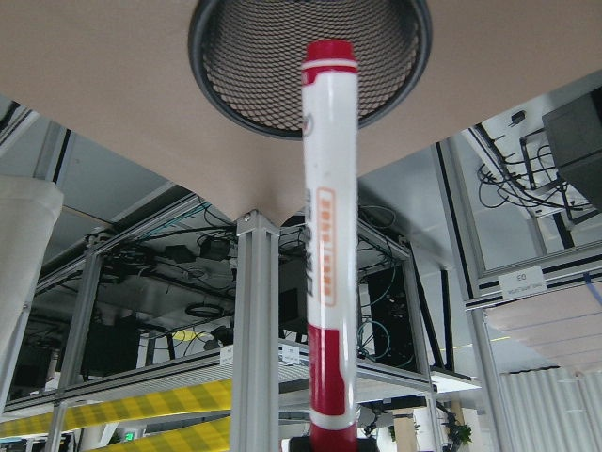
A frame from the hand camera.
**Question:** Who's closer to the camera, the red pen or the spot at [468, 122]?
**Answer:** The red pen

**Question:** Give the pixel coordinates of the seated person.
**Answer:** I can't see the seated person here.

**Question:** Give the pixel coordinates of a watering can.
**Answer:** I can't tell, because I don't see any watering can.

